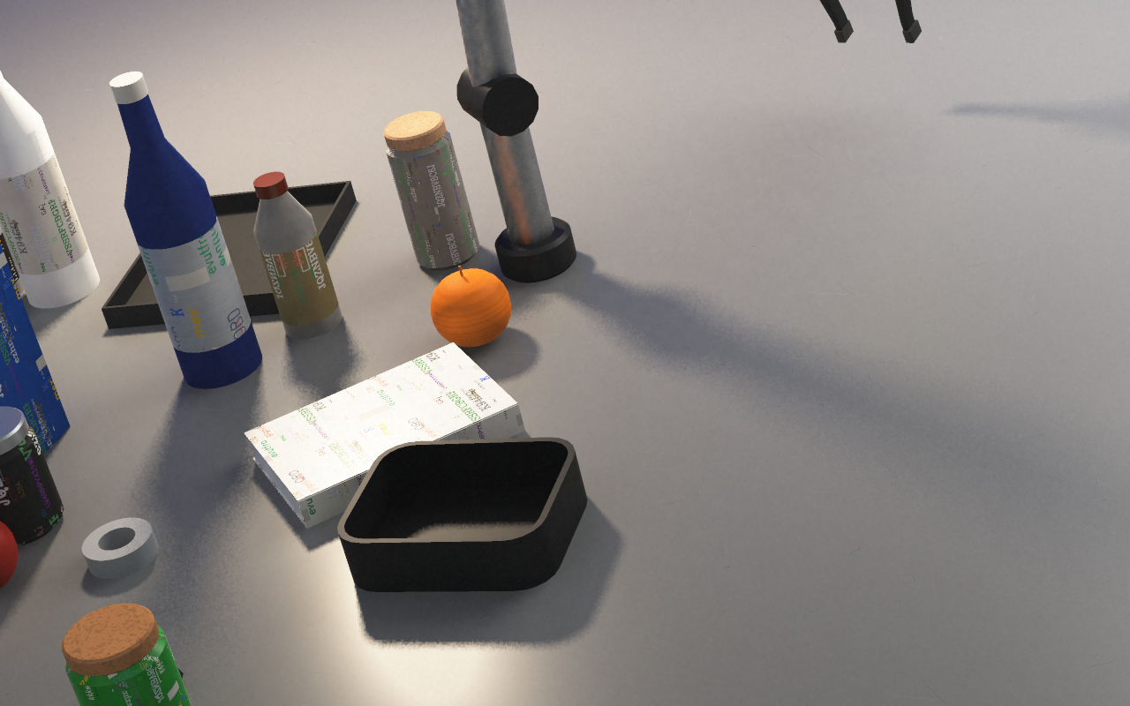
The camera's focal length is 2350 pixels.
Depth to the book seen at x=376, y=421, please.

~6.6 feet.

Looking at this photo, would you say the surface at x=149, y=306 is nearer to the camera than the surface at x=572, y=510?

No.

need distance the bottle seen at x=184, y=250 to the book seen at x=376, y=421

~0.8 feet.

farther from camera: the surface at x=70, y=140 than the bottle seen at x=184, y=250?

Yes.

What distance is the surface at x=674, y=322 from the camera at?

~6.9 feet.

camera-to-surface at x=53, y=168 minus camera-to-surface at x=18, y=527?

~1.2 feet.

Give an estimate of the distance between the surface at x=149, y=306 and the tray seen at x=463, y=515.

~1.8 feet.

